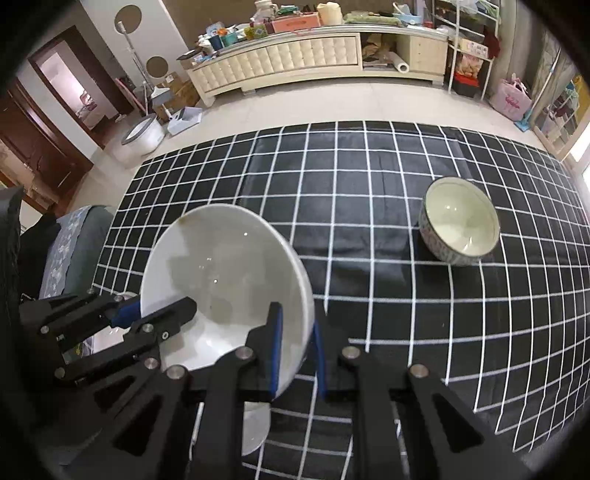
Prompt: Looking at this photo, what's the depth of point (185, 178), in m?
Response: 0.393 m

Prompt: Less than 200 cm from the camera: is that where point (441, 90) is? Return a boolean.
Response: true

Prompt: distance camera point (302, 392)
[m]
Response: 0.213 m

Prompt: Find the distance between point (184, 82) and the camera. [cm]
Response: 131.0 cm

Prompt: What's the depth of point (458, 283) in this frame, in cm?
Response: 21.9 cm

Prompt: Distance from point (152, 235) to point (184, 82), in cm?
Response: 178.5 cm

